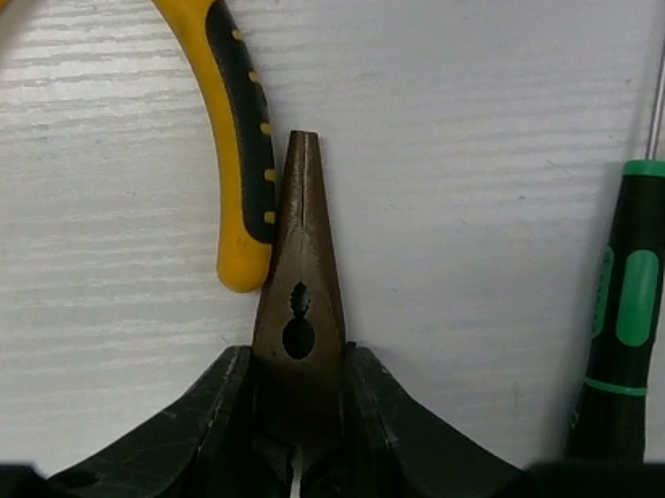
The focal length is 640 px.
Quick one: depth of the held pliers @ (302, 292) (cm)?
14.0 centimeters.
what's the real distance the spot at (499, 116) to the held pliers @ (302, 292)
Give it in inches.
2.3 inches.
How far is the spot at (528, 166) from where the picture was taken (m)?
0.146 meters.
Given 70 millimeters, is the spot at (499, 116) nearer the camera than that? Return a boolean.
False
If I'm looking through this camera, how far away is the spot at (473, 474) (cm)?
7.4 centimeters.
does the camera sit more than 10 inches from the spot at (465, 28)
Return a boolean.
False
